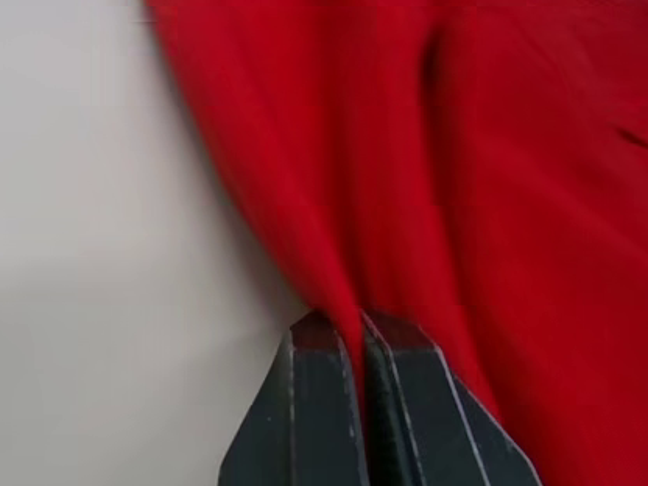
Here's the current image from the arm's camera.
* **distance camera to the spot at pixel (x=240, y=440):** 2.6 inches
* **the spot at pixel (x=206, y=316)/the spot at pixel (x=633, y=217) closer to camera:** The spot at pixel (x=206, y=316)
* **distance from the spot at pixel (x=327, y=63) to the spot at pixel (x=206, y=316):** 2.5 inches
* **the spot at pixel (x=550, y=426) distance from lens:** 3.6 inches
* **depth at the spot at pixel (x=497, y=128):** 5.4 inches
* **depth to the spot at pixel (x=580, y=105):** 6.2 inches
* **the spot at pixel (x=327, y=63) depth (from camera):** 5.2 inches
